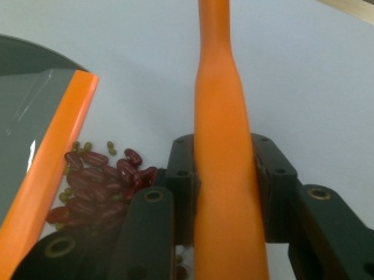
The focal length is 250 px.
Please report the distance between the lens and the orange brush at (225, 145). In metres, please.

0.094 m.

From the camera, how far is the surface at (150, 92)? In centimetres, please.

19.4 cm.

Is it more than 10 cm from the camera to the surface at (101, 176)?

Yes.

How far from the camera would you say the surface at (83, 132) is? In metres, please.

0.171 m.

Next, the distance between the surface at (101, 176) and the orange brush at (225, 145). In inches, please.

3.5 in.

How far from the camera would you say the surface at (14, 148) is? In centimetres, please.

16.1 cm.

